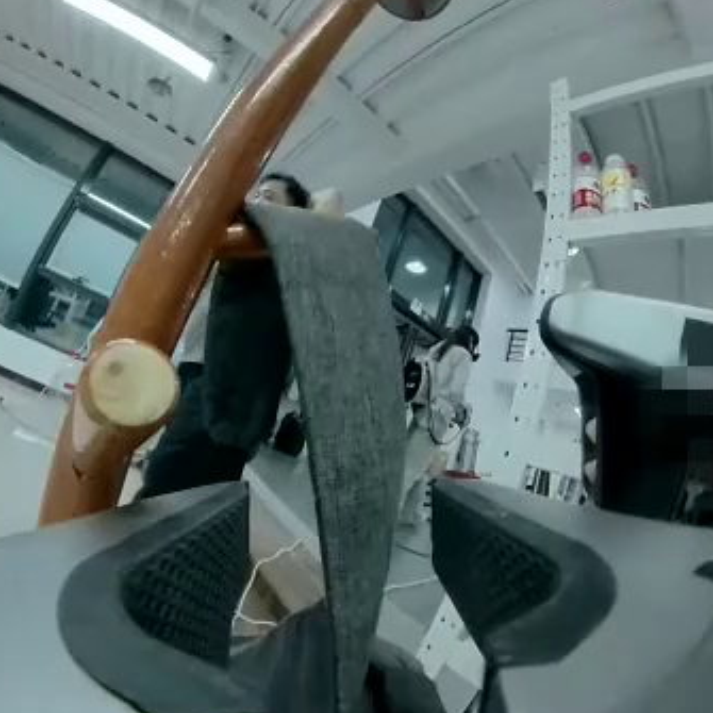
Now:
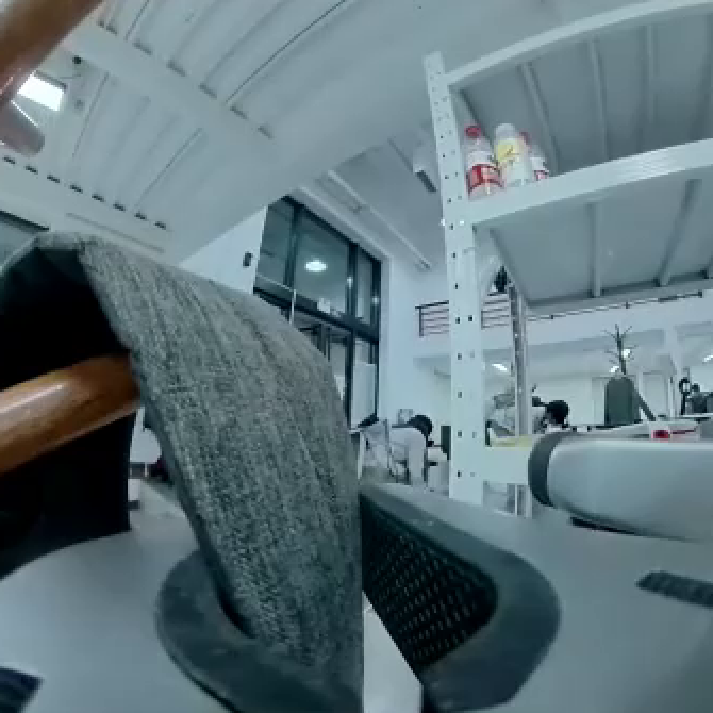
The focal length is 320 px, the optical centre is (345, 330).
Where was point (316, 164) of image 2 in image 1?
[436, 167]
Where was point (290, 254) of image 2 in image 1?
[394, 251]
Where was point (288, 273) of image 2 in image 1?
[388, 269]
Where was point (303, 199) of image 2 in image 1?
[416, 199]
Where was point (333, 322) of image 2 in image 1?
[421, 325]
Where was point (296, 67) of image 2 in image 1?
[431, 72]
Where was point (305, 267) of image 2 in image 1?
[406, 266]
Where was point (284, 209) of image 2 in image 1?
[396, 206]
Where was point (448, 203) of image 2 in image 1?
[550, 219]
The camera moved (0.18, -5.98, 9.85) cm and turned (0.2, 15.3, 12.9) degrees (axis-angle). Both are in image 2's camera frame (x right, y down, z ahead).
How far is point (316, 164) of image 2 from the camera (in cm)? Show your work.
Same point in image 1: (436, 167)
Lens distortion: too large to triangulate
Depth by eye ≈ 214.8 cm
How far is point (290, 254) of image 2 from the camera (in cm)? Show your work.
Same point in image 1: (394, 251)
Lens distortion: small
Corrected for the turn = (394, 251) rotated by (-0.2, -15.3, -12.9) degrees = (290, 253)
Parallax in y = 253 - 254 = -1 px, too small to triangulate
Depth by eye ≈ 500.8 cm
